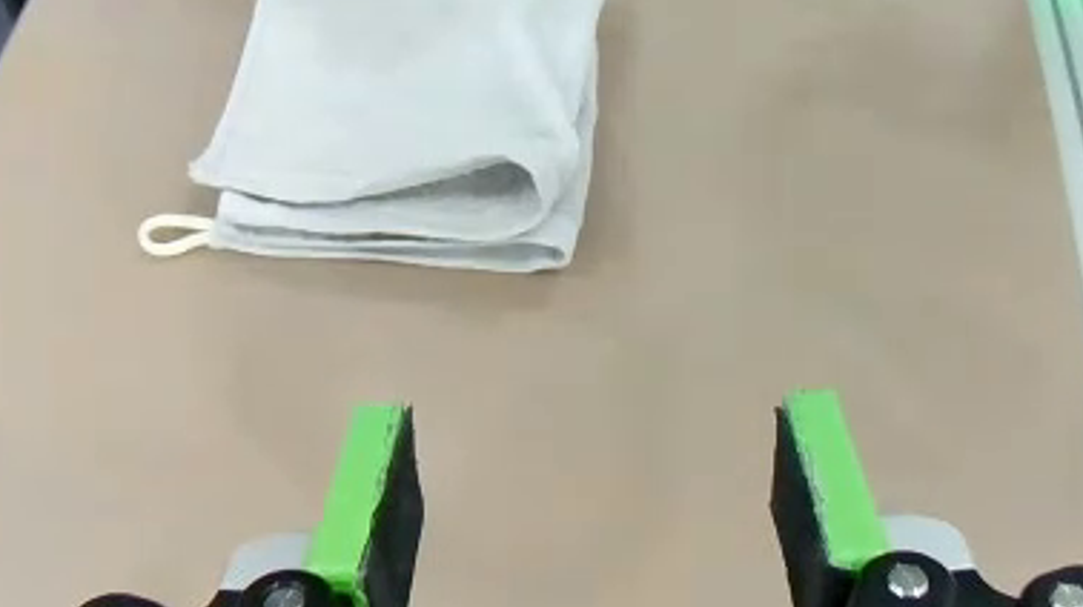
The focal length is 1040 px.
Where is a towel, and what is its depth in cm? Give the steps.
Pixel: (411, 110)
Edge pixels: (228, 105), (594, 123)
Size in pixels = √((594 − 228)² + (123 − 105)²) = 366 px
Real size ≈ 19.1 cm
Depth = focal length × real size ÷ size in pixels = 1040 × 19.1 ÷ 366 = 54.3 cm
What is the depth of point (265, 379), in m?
0.443
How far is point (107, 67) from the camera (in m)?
0.531
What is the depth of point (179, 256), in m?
0.474
